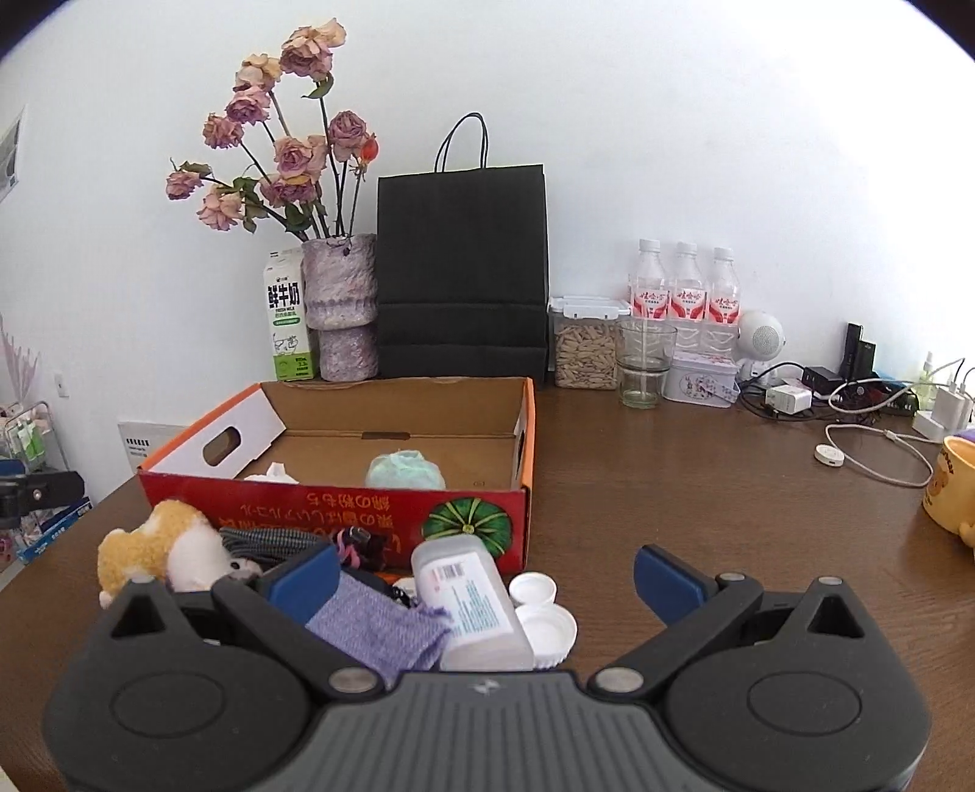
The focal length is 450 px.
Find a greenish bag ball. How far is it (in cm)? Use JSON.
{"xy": [404, 470], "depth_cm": 33.6}
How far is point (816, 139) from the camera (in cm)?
49.9
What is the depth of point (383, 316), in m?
0.668
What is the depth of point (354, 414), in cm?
52.3
